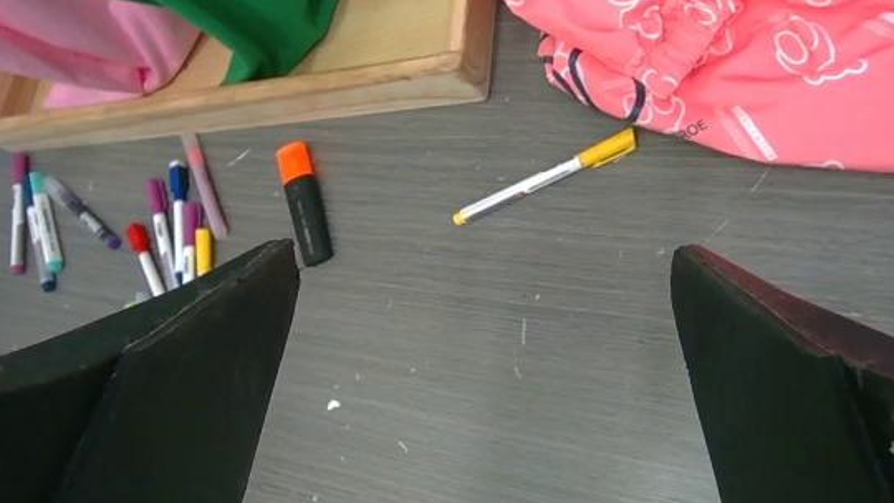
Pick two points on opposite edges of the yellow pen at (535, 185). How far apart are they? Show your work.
Actual span ≈ 13.9 cm
Edge pixels: (457, 224), (634, 138)
Span in the image = sqrt((634 - 457)^2 + (224 - 138)^2) = 197 px
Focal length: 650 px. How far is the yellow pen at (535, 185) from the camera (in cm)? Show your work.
Distance from the camera = focal length * actual span / span in the image = 650 * 13.9 / 197 = 45.9 cm
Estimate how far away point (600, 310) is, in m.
0.421
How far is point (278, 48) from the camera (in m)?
0.543
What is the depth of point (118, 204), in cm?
61.9
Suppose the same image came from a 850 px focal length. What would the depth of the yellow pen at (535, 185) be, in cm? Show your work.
Distance from the camera = focal length * actual span / span in the image = 850 * 13.9 / 197 = 60.0 cm
